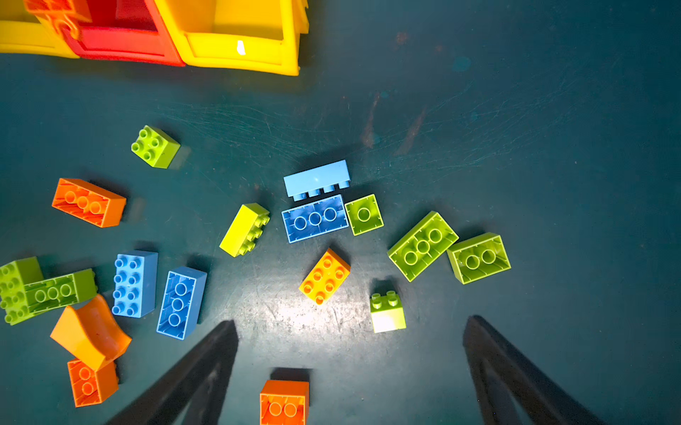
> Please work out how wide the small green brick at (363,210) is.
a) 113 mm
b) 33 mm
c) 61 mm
b)
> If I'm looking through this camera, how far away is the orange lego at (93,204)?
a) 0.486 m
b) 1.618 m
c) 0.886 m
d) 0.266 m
d)
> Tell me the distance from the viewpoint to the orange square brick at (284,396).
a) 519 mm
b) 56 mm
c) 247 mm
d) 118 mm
c)
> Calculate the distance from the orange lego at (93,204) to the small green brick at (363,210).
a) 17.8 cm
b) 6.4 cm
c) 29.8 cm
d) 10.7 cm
c)
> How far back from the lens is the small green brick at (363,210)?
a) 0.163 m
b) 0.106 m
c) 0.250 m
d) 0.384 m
c)
